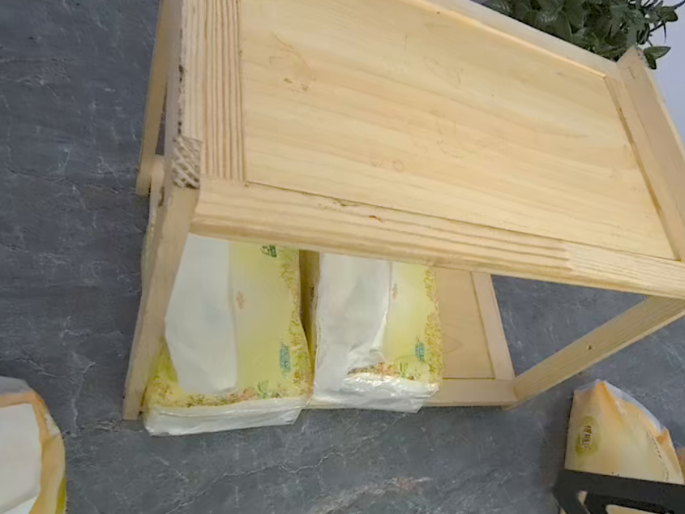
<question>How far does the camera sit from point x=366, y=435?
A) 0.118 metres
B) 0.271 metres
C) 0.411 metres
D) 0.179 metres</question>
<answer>C</answer>
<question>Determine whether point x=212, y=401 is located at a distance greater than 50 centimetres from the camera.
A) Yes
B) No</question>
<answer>B</answer>
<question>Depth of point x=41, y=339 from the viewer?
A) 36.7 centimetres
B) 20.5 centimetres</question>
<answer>A</answer>
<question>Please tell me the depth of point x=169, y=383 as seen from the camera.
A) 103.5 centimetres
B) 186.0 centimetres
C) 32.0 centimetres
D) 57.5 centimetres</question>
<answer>C</answer>
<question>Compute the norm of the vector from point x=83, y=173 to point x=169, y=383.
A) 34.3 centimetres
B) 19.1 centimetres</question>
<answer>B</answer>
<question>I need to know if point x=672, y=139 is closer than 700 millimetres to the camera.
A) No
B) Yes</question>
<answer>B</answer>
